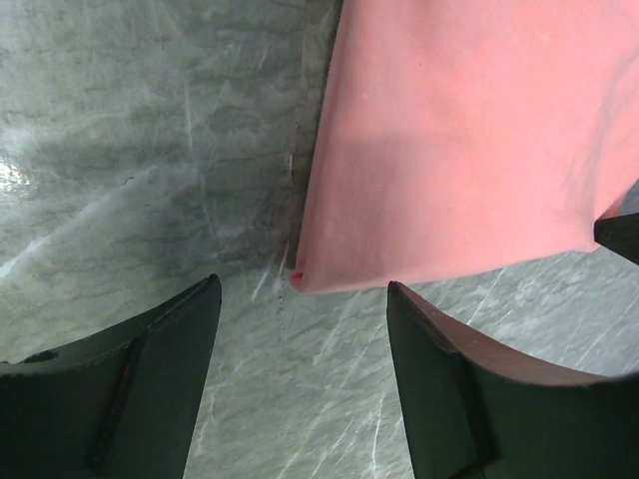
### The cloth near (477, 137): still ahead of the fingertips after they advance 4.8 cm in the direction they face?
Yes

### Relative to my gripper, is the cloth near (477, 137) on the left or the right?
Easy: right.

